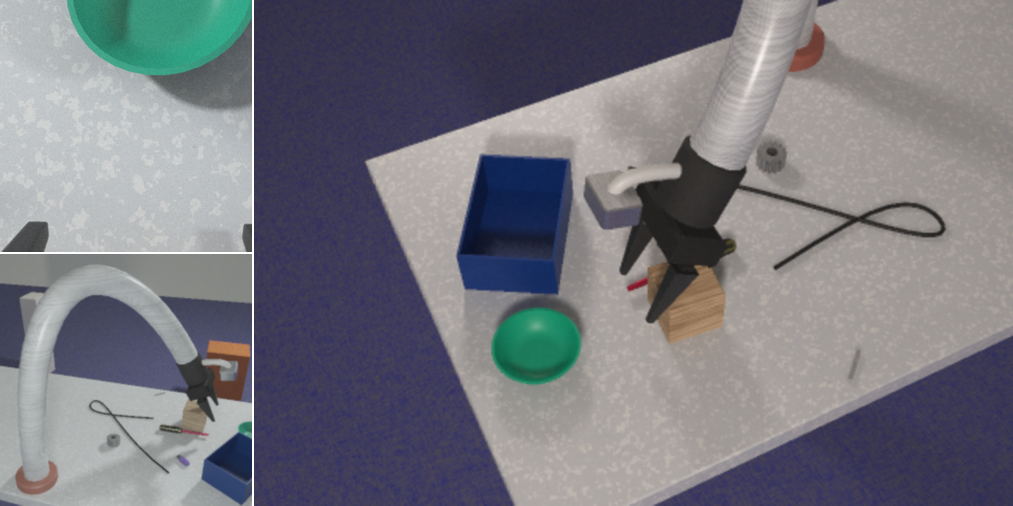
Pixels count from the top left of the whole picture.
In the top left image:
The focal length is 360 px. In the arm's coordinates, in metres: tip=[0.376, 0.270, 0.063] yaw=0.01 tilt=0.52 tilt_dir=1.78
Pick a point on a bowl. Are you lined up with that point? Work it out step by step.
Bowl: pixel (161, 10)
Spot straight below the gripper: (158, 214)
Error right in the image ~ 0.003 m
Error up in the image ~ 0.100 m
Image right, in the arm's axes = (cos(yaw), sin(yaw)) = (cos(0.01), sin(0.01)) = (1.000, 0.010)
Image up, in the arm's axes = (-sin(yaw), cos(yaw)) = (-0.010, 1.000)
Move = error right * image right + error up * image up = 0.003 * (1.000, 0.010) + 0.100 * (-0.010, 1.000) = (0.002, 0.100) m
Goal = tip + move = (0.376, 0.270) + (0.002, 0.100) = (0.378, 0.370) m
Distance to move = sqrt(0.002**2 + 0.100**2) = 0.100 m
Lined up (within 0.02 m)? 0.100 >= 0.02, so no
